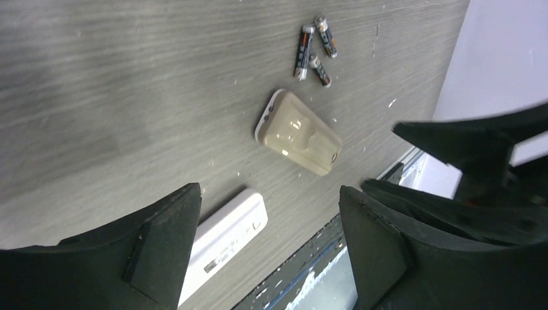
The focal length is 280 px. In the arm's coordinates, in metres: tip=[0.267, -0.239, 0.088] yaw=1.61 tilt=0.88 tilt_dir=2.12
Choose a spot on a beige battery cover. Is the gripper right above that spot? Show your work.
Beige battery cover: pixel (291, 132)
Where the gripper would land: (192, 148)
Offset right in the picture ≈ 0.087 m
Offset up in the picture ≈ -0.009 m, after correcting for the viewing angle (in raw pixels, the point is above the landing spot)
Picture right, in the arm's axes = (cos(yaw), sin(yaw)) = (cos(1.61), sin(1.61)) = (-0.039, 0.999)
Picture up, in the arm's axes = (-sin(yaw), cos(yaw)) = (-0.999, -0.039)
Move = offset right × picture right + offset up × picture up = 0.087 × (-0.039, 0.999) + (-0.009) × (-0.999, -0.039) = (0.006, 0.087) m
New position = tip + move = (0.267, -0.239) + (0.006, 0.087) = (0.273, -0.152) m
Length of the move = √(0.006² + 0.087²) = 0.087 m
Lined up (within 0.02 m)? 0.087 ≥ 0.02, so no
